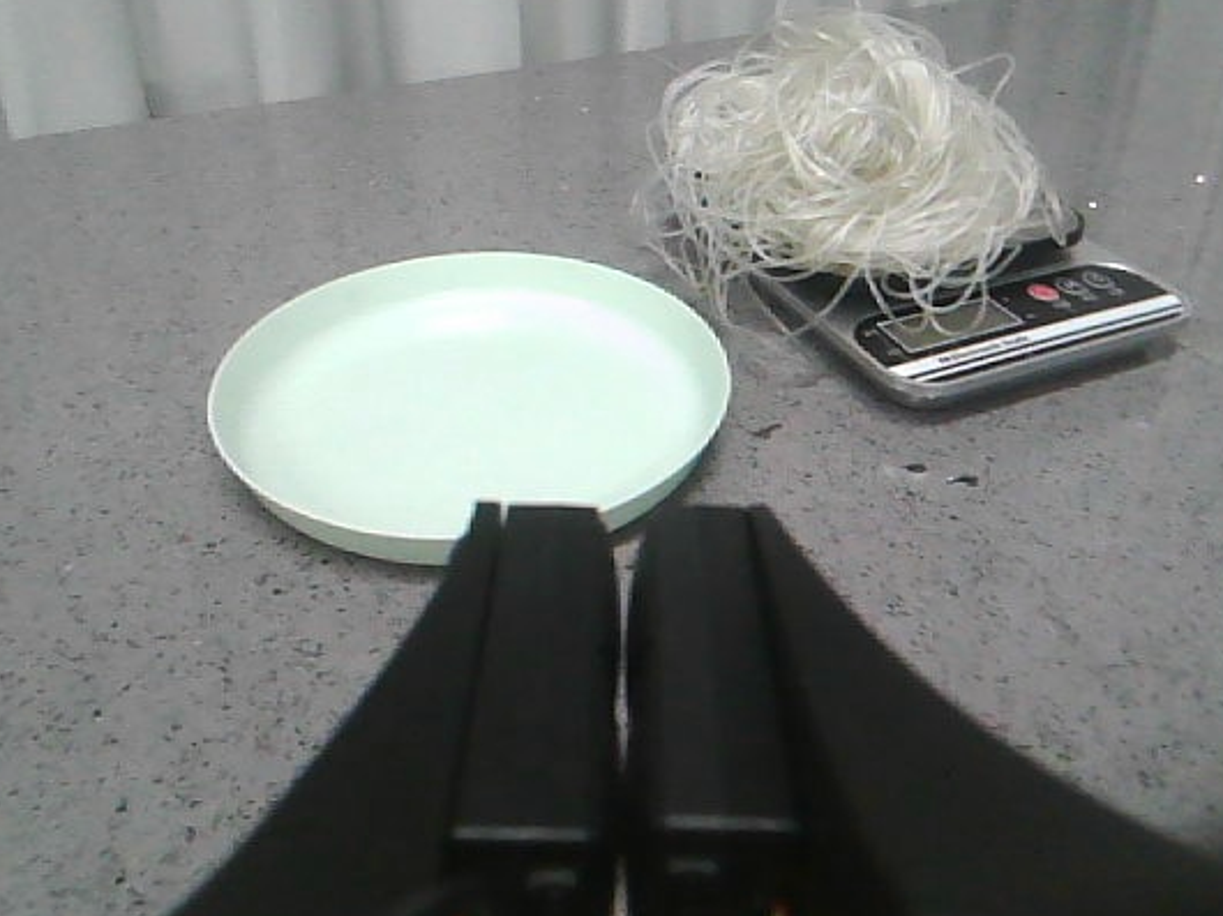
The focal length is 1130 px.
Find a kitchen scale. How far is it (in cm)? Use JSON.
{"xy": [1060, 310], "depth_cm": 44.9}
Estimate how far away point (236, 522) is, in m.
0.37
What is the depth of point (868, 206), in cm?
44.4
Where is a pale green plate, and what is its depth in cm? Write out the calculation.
Position in the image: (414, 391)
Edge pixels: (219, 452), (722, 351)
Span in pixels = sqrt((722 - 219)**2 + (452 - 351)**2) = 513 px
Real span ~ 18.1 cm
Distance = focal length * real span / span in pixels = 1130 * 18.1 / 513 = 39.9 cm
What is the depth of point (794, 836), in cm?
7.6
